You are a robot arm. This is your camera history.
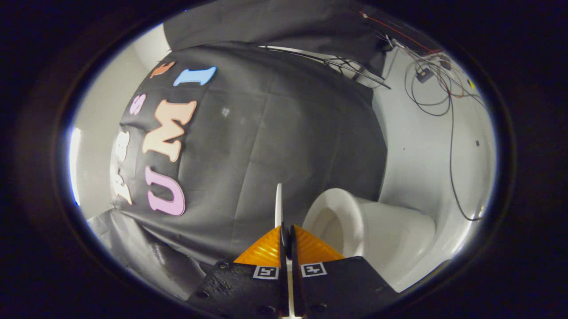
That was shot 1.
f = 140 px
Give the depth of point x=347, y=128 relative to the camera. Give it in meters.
0.609 m
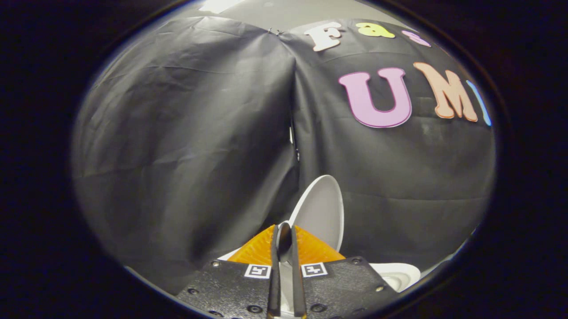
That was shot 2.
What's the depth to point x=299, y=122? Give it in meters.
0.601 m
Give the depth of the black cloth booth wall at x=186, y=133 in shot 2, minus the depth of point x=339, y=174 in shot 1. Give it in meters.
-0.281 m
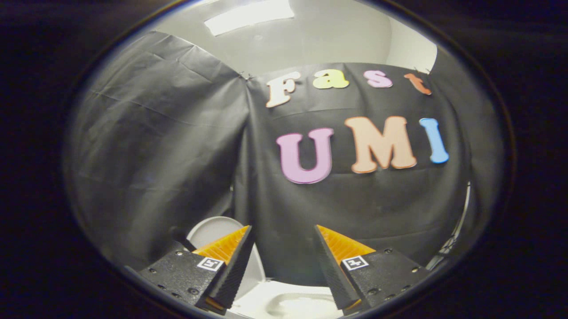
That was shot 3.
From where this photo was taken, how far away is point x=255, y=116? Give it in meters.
0.881 m
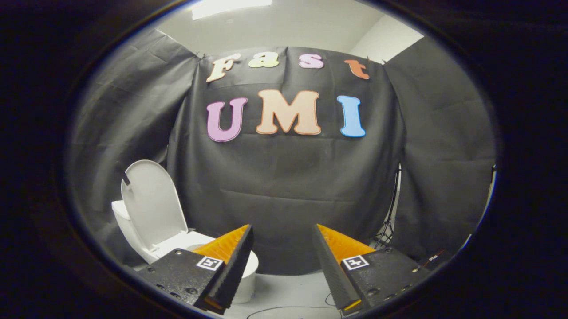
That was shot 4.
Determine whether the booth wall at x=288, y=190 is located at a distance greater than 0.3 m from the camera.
yes
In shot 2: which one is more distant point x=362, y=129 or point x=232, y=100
point x=362, y=129
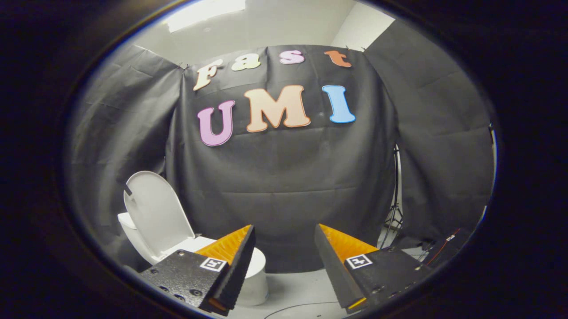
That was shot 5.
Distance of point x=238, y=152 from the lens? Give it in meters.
0.768 m
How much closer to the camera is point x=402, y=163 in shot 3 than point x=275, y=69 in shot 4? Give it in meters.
0.218 m
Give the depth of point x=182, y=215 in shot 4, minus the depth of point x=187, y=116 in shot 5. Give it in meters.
-0.254 m
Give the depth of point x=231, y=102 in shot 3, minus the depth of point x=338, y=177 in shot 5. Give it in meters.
0.124 m
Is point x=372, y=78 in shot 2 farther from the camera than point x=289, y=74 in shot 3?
no
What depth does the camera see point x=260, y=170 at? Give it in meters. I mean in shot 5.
0.758 m
